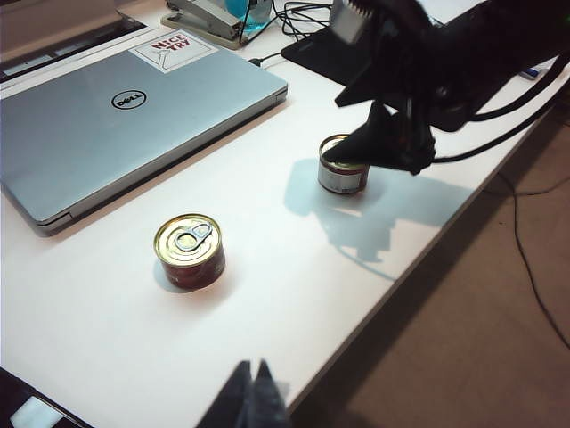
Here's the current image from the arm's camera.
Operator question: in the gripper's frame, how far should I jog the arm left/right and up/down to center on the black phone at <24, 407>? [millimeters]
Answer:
171 millimeters to the left, 164 millimeters down.
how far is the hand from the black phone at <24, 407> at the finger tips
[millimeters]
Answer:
260 millimeters.
